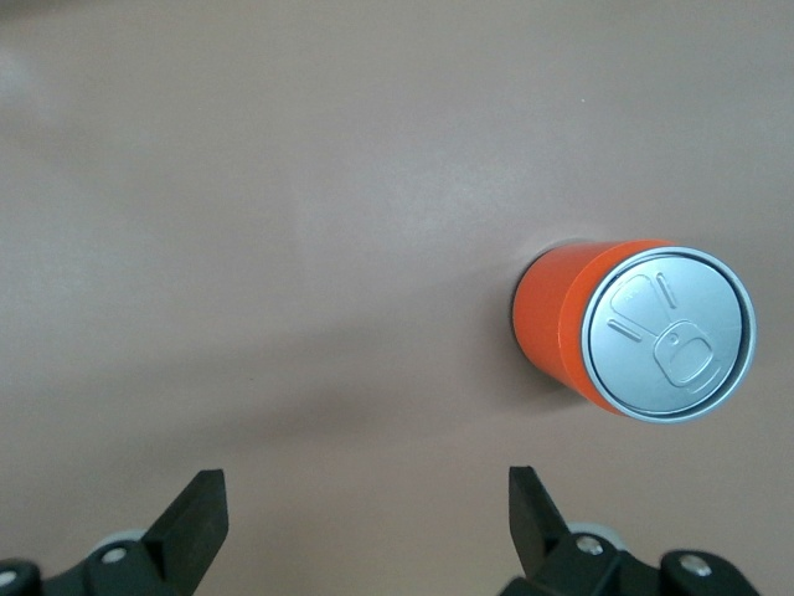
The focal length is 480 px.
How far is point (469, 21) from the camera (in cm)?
60.2
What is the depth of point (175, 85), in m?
0.594
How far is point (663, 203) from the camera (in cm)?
63.2
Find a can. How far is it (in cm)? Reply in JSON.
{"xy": [643, 325], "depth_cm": 44.2}
